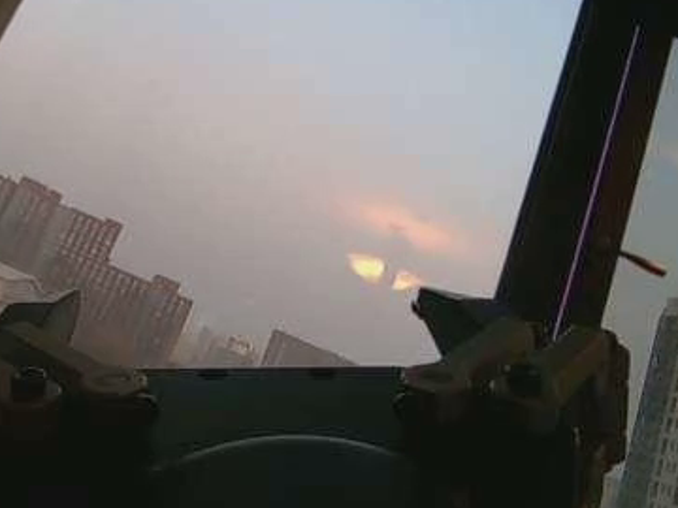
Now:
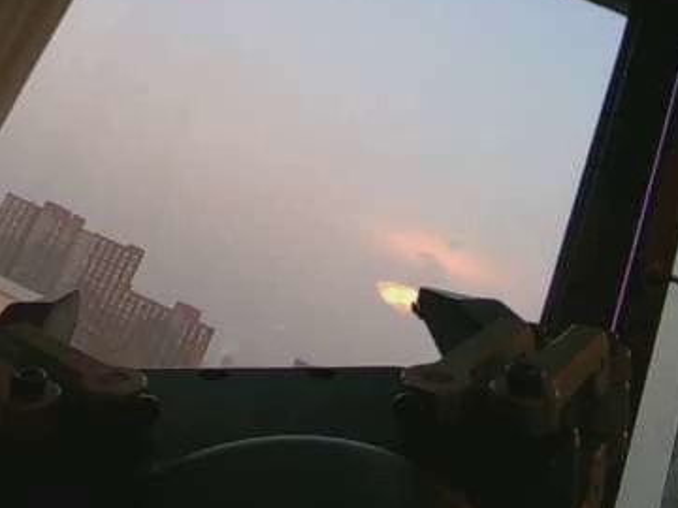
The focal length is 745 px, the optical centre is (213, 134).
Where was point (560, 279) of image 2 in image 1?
[517, 245]
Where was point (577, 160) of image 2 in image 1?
[535, 130]
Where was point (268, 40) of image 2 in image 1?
[232, 15]
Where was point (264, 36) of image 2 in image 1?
[228, 11]
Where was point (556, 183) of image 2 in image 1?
[515, 153]
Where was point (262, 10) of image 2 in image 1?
out of view
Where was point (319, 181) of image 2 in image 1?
[283, 154]
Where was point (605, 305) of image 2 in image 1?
[561, 270]
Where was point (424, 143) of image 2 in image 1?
[386, 116]
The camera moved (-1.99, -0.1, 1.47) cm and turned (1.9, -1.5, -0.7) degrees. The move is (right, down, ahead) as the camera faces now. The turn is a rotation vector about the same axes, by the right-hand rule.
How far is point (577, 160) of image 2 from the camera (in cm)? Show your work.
Same point in image 1: (535, 130)
Lens distortion: small
Corrected for the turn = (535, 130) rotated by (-1.9, 1.5, 0.7) degrees = (558, 159)
Parallax in x = 558 - 577 = -19 px
Pixels from centre = 558 - 213 = 345 px
Depth = (focal length · move right - pixels from centre · move ahead) / parallax = (745 · (-1.99) - 345 · 1.47) / (-19) = (-1482.55 - 507.15) / (-19) = -1989.7 / (-19) = 104.7 cm
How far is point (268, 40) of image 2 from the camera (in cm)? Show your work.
Same point in image 1: (232, 15)
Lens distortion: small
Corrected for the turn = (232, 15) rotated by (-1.9, 1.5, 0.7) degrees = (253, 40)
Parallax in x = 253 - 268 = -15 px
Pixels from centre = 253 - 213 = 40 px
Depth = (focal length · move right - pixels from centre · move ahead) / parallax = (745 · (-1.99) - 40 · 1.47) / (-15) = (-1482.55 - 58.8) / (-15) = -1541.35 / (-15) = 102.8 cm
